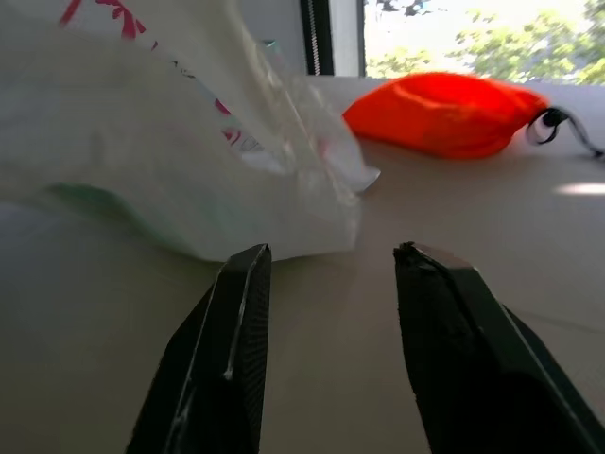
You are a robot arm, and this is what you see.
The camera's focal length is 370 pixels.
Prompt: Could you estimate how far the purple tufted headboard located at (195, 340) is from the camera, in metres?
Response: Purple tufted headboard not visible

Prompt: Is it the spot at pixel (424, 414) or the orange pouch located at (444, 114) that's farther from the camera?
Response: The orange pouch located at (444, 114)

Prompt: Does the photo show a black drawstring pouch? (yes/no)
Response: No

